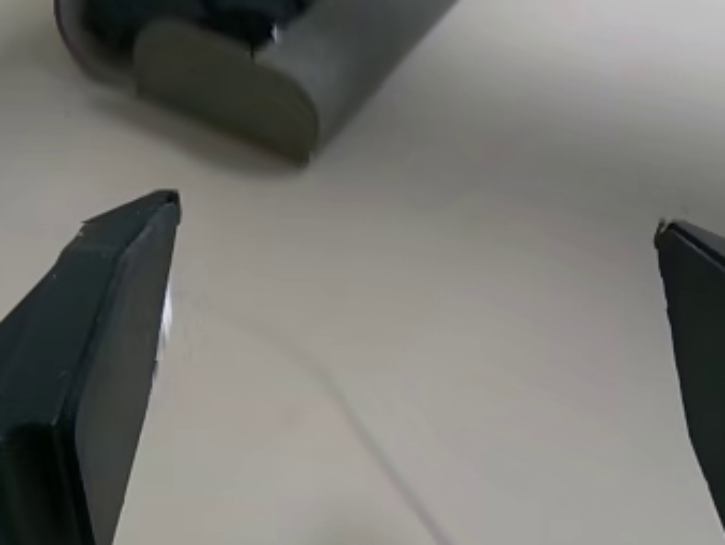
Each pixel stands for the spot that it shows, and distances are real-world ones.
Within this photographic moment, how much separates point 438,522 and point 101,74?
0.161 metres

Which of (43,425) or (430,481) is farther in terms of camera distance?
(430,481)

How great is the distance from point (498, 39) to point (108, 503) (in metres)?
0.231

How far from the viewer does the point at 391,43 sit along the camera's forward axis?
9.90 inches

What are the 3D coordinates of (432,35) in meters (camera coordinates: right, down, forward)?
(0.024, -0.081, 0.283)

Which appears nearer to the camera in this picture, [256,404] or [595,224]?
[256,404]

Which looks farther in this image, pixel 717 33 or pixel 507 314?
pixel 717 33

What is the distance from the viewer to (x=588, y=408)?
184mm

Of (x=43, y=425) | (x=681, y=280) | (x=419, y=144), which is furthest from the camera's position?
(x=419, y=144)

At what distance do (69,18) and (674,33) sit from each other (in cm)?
21.1

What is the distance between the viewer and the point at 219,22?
0.776 feet

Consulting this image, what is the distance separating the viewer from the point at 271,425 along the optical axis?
171mm

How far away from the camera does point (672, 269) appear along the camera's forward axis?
0.122 m

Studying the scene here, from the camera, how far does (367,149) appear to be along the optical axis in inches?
9.32

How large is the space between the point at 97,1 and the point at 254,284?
0.339ft

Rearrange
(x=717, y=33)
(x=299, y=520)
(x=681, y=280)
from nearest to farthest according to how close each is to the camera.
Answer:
1. (x=681, y=280)
2. (x=299, y=520)
3. (x=717, y=33)

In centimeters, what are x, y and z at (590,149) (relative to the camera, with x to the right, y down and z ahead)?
(6.8, -3.7, 25.0)

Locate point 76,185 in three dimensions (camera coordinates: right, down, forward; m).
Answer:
(-0.073, -0.022, 0.212)

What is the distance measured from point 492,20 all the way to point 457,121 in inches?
2.54

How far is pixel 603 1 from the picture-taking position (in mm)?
315

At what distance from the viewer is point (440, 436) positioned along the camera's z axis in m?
0.175

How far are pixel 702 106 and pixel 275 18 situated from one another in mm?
141

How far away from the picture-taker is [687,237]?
0.390ft
